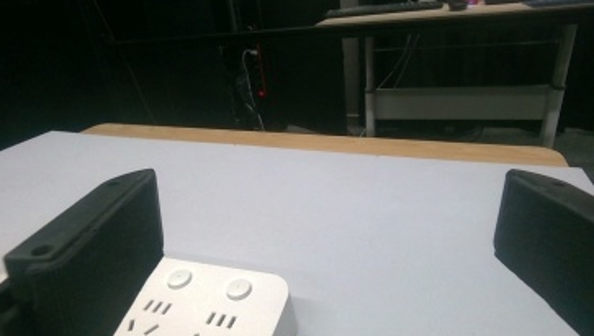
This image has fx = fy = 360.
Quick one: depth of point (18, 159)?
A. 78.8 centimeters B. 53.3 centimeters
B
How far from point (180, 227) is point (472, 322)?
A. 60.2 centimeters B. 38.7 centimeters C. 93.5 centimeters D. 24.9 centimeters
D
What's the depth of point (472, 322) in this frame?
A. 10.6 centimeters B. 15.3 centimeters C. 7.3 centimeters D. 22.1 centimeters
D
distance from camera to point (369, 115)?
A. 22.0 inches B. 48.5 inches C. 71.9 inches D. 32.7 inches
C
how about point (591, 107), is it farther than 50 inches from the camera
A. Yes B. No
A
